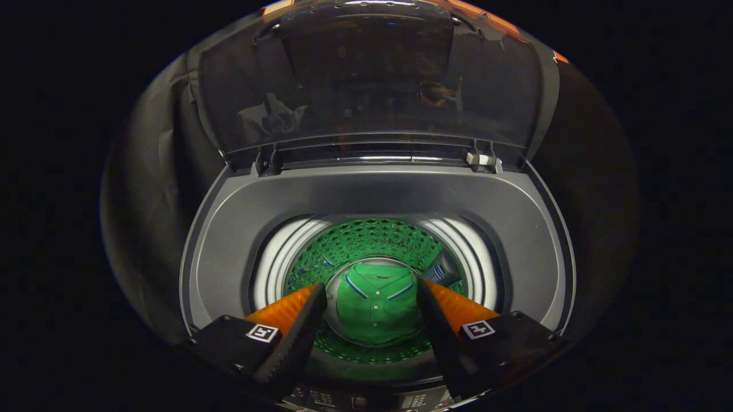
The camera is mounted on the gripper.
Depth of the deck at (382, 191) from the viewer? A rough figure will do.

19 cm.

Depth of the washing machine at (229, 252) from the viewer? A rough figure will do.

16 cm.

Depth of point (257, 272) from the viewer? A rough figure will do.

20 cm.

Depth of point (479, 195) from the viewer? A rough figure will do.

18 cm.

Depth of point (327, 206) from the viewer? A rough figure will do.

22 cm.

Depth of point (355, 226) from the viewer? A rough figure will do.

25 cm.

